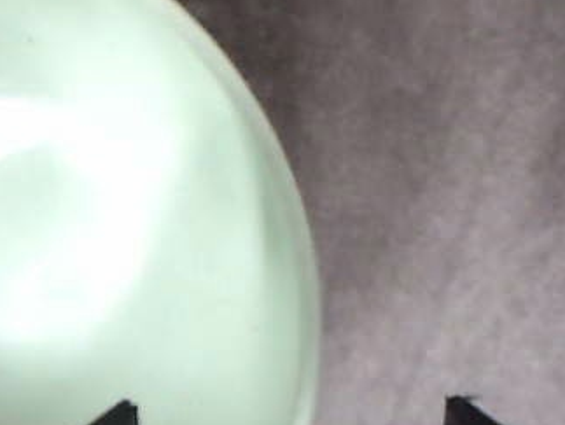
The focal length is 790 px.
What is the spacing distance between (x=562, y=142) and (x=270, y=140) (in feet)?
0.26

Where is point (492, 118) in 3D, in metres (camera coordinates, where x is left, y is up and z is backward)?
(-0.045, 0.020, -0.171)

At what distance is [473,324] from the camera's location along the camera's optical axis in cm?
17.5

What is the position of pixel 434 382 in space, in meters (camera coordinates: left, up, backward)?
(-0.034, -0.038, -0.178)

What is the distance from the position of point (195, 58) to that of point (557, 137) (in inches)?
3.31

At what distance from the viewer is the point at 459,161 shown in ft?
0.56

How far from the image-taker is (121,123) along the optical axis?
174 mm

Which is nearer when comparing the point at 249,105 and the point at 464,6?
the point at 249,105

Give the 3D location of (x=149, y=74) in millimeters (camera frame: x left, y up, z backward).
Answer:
(26, 27, -154)

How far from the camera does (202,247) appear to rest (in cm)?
17.1

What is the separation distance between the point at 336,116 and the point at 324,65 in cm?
1.1

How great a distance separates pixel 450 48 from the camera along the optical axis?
0.17m

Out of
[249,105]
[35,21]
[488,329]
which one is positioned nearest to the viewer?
[249,105]

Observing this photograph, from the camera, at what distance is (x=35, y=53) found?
0.17 meters

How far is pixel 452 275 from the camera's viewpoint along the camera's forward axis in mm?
175

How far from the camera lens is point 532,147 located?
0.558 feet

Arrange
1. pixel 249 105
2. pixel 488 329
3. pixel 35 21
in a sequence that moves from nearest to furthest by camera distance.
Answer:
pixel 249 105 < pixel 35 21 < pixel 488 329

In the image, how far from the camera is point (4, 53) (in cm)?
16.7

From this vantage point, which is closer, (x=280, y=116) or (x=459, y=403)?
(x=459, y=403)

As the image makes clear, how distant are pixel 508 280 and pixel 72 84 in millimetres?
104

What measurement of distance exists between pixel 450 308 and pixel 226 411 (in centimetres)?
5.6

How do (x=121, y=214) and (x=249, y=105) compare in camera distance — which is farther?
(x=121, y=214)

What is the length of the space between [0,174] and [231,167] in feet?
0.21
